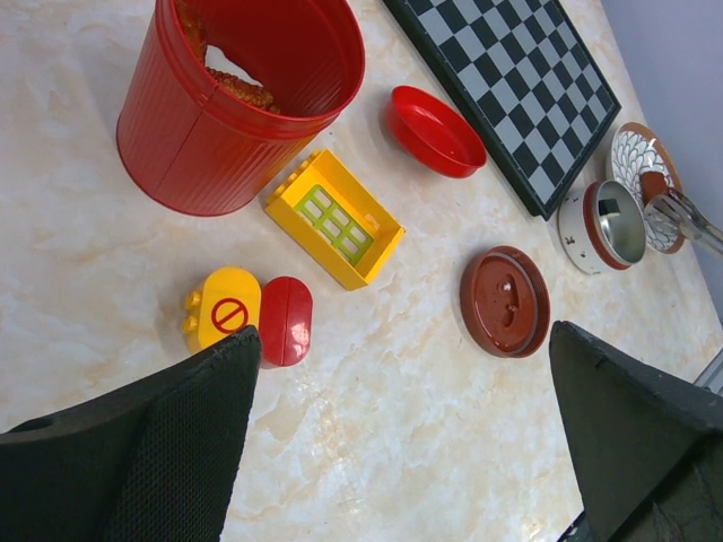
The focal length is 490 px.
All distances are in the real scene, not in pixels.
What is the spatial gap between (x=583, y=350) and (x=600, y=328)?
1.771 feet

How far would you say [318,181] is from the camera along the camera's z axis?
416mm

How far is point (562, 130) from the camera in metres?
0.608

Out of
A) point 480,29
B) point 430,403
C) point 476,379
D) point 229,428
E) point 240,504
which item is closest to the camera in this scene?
point 229,428

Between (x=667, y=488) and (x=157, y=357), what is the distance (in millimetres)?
311

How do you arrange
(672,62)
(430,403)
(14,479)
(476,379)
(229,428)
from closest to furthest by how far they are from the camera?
1. (14,479)
2. (229,428)
3. (430,403)
4. (476,379)
5. (672,62)

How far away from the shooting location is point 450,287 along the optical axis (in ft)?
1.555

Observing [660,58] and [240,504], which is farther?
[660,58]

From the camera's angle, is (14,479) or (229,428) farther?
(229,428)

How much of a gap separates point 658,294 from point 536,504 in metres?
0.401

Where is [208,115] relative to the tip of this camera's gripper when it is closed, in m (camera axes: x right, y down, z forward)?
(-0.088, -0.094, 0.095)

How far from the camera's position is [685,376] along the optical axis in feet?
2.245

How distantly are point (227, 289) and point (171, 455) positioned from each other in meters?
0.242

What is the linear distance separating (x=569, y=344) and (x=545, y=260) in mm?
469

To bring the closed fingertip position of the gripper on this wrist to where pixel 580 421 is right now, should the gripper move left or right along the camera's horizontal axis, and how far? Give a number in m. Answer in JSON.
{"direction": "right", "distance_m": 0.041}

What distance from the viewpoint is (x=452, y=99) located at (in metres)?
0.533

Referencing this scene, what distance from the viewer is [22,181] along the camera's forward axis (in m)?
0.312

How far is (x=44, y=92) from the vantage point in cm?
32.9

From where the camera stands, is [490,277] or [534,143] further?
[534,143]

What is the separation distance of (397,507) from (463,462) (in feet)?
0.262

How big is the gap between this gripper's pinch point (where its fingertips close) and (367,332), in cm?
26.9

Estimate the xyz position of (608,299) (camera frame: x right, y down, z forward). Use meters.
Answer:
(0.327, 0.038, 0.617)

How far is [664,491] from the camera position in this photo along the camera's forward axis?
7.9 cm

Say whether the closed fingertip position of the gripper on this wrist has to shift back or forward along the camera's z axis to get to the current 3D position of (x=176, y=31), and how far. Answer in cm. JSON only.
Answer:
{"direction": "forward", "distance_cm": 7.2}

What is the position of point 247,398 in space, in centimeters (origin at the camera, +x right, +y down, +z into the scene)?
(-3.1, 3.5, 14.0)

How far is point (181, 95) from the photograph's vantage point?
24.2 cm

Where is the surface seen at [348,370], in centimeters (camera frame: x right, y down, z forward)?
(-1.0, 8.1, 39.8)
